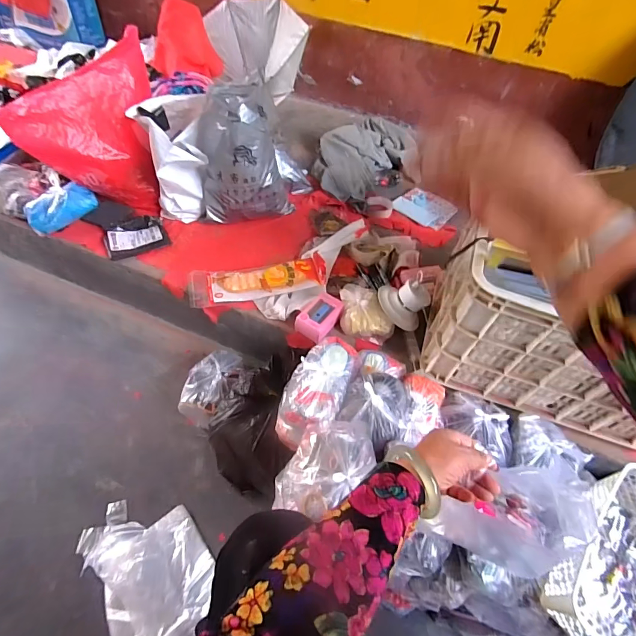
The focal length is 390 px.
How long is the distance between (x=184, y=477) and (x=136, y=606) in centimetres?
23.3

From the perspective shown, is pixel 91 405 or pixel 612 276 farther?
pixel 91 405

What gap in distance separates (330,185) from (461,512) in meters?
1.032

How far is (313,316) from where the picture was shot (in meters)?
0.880

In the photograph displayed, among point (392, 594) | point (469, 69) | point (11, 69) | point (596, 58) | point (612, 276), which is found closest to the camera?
point (612, 276)

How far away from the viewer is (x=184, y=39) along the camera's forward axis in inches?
58.57

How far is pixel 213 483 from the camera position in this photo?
0.851 metres

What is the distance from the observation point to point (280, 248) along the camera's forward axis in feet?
3.633

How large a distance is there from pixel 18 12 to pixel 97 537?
225.3cm

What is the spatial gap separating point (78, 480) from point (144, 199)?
28.55 inches

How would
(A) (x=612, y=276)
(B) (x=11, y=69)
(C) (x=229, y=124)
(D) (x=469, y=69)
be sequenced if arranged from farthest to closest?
(B) (x=11, y=69)
(D) (x=469, y=69)
(C) (x=229, y=124)
(A) (x=612, y=276)

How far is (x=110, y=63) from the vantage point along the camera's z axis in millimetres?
942

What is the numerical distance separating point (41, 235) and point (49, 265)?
13.5 centimetres

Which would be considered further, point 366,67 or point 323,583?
point 366,67

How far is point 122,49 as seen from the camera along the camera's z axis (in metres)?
0.957

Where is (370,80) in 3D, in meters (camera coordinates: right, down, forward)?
(0.218, -0.982, 1.622)

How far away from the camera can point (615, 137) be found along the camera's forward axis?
1270mm

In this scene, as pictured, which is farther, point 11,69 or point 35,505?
point 11,69

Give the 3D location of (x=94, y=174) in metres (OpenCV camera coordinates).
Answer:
(-0.574, -0.368, 1.007)

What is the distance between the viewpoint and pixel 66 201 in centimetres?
103.1

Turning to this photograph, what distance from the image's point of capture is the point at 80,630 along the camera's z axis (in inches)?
26.60

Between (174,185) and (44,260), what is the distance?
470 mm

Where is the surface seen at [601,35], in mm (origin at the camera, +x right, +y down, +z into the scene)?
(922, -920, 1275)
